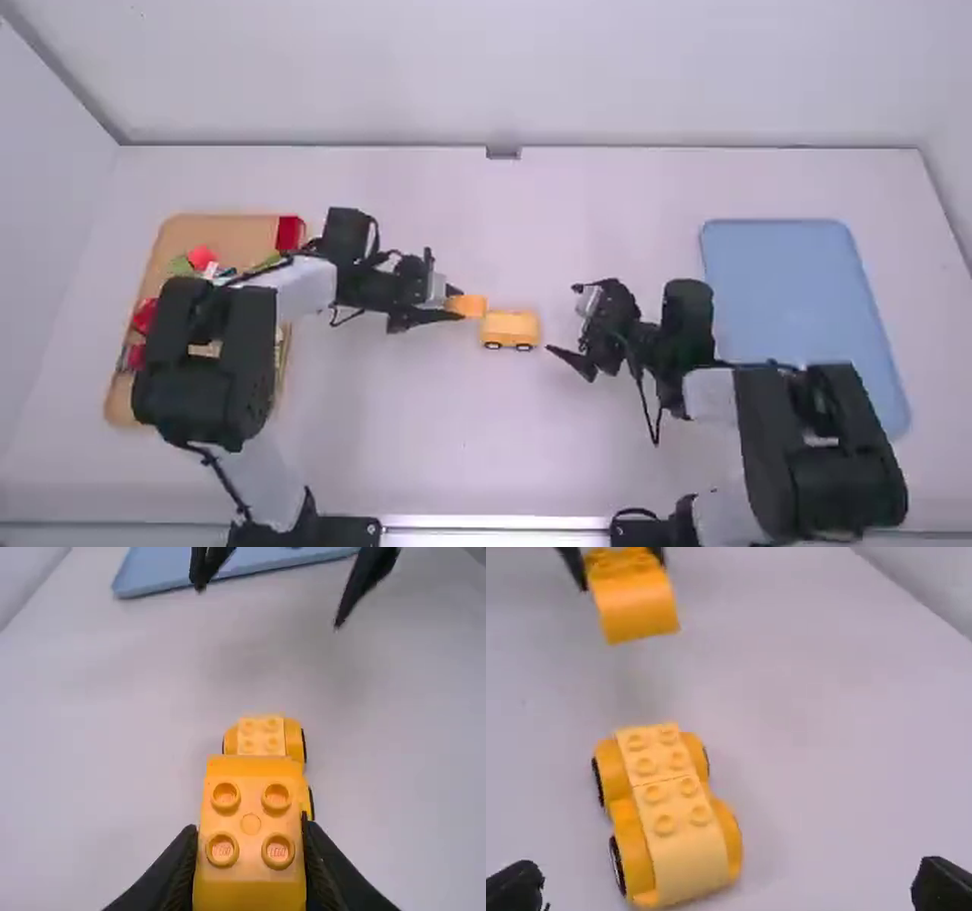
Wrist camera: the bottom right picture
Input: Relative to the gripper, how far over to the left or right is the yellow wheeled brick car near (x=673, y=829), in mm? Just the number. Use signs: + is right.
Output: -25
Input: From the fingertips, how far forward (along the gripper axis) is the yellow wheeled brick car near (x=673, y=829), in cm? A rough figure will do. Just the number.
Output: 7
